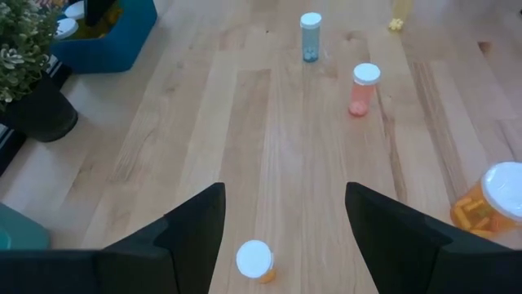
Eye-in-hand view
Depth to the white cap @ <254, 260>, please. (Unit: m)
~0.189 metres
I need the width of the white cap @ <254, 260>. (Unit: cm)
~2.5 centimetres
